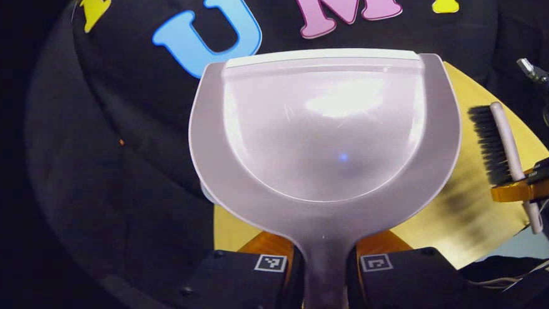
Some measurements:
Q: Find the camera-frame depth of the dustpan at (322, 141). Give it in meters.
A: I'd say 0.123 m.
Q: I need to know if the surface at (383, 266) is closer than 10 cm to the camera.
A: yes
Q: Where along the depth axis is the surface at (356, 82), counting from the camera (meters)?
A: 0.111 m from the camera.
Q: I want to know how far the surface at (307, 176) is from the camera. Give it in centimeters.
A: Roughly 12.6 cm.
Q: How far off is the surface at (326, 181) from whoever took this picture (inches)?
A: Roughly 4.8 in from the viewpoint.
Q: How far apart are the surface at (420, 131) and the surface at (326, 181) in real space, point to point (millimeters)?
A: Roughly 74 mm.
